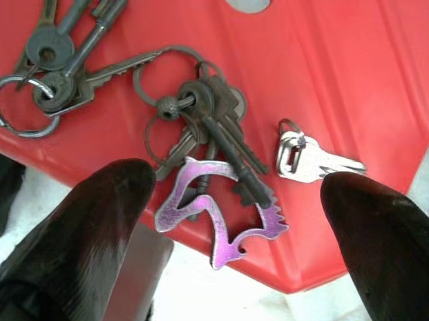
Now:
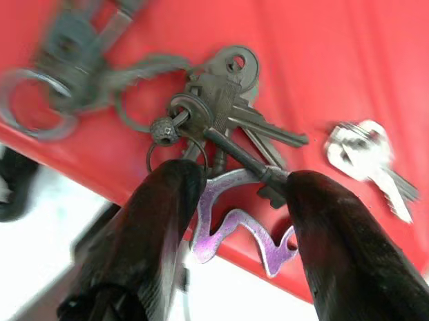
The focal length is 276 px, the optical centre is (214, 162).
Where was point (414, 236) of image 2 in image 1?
hidden
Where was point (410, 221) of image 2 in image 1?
hidden
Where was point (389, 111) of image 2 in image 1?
[331, 105]
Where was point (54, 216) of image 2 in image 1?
hidden
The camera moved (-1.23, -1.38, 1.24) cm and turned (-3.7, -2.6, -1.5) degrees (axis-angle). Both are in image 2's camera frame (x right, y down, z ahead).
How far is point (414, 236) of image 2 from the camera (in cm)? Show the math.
Match in image 1: hidden, so can't triangulate
Estimated depth ≈ 13.1 cm
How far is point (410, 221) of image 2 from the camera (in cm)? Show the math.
Match in image 1: hidden, so can't triangulate
Estimated depth ≈ 12.0 cm
